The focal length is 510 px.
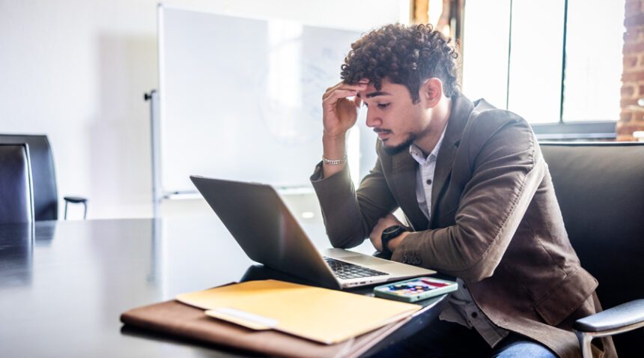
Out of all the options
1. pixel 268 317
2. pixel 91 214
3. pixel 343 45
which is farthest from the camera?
pixel 343 45

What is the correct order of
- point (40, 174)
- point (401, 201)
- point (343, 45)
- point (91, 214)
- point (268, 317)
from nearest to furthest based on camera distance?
point (268, 317) < point (401, 201) < point (40, 174) < point (91, 214) < point (343, 45)

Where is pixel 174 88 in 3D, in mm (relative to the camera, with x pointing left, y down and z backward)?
(814, -497, -2822)

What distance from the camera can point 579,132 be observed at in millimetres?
2682

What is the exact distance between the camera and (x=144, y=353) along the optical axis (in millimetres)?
492

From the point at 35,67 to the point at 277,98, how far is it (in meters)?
1.31

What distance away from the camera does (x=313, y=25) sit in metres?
3.23

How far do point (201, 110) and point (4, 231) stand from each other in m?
1.68

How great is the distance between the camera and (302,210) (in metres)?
3.35

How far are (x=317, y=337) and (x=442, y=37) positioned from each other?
3.38ft

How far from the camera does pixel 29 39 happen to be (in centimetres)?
266

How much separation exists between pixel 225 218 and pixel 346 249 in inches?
13.1

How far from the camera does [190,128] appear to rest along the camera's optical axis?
114 inches

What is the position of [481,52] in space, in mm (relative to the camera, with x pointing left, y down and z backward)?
(-1107, -879, -3549)

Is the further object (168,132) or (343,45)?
(343,45)

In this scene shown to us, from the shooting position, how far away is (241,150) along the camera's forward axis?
10.0 ft

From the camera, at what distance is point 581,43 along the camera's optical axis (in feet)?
8.88

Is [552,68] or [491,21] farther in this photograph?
[491,21]

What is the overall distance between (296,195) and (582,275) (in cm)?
239

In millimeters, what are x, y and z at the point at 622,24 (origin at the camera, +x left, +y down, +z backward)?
(-1416, -728, -2414)

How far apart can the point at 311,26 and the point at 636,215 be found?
8.33ft

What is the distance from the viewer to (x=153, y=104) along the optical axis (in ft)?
9.14
